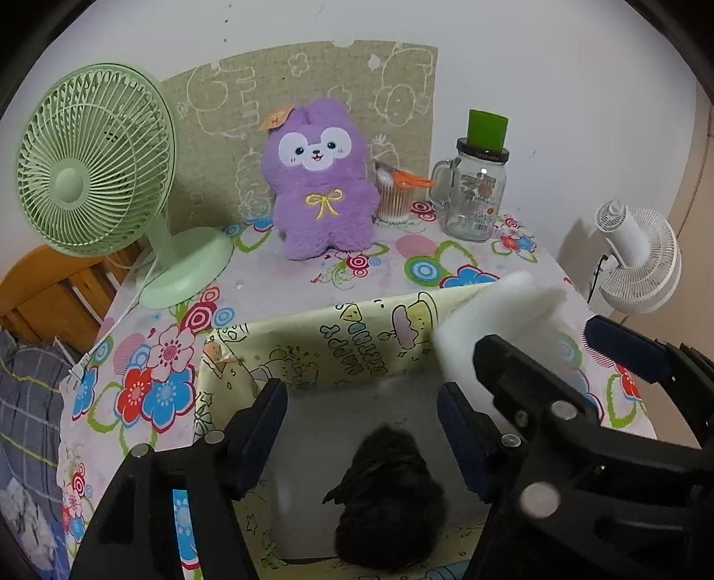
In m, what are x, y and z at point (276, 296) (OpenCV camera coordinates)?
(-0.095, -0.017, 0.305)

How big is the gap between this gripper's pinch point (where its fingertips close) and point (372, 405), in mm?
85

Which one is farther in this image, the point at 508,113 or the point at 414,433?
the point at 508,113

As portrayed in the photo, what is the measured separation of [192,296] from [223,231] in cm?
13.1

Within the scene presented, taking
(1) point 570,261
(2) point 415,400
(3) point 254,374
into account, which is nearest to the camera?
(3) point 254,374

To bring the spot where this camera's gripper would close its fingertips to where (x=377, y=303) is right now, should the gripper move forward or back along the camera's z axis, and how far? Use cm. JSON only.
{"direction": "forward", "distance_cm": 3.0}

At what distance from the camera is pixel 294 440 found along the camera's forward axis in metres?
0.191

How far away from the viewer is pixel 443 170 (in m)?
0.333

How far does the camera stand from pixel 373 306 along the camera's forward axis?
6.31 inches

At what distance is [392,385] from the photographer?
213 millimetres

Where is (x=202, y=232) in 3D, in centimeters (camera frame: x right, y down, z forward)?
(-25.1, -12.8, 37.4)

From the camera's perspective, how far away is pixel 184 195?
363 mm

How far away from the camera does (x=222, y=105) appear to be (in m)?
0.275

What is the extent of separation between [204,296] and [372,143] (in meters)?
0.332

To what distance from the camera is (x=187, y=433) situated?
0.195m

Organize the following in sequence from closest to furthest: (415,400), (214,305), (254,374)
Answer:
(254,374) < (415,400) < (214,305)

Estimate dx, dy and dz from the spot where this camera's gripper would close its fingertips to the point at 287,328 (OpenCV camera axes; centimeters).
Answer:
(-4.2, -2.5, 2.4)

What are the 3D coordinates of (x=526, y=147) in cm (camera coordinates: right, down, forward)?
(32.0, -31.5, 38.4)

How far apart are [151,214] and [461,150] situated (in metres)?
0.367

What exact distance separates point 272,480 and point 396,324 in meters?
0.146

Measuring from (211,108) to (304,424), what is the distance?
0.428 m

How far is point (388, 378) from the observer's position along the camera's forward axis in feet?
0.692

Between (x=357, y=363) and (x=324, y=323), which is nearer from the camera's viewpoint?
(x=324, y=323)

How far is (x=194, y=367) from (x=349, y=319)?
19.1cm

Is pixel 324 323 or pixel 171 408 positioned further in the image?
pixel 171 408

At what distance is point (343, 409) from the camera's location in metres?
0.205

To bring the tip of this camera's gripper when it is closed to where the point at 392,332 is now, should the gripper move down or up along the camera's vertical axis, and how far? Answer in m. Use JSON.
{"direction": "up", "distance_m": 0.022}
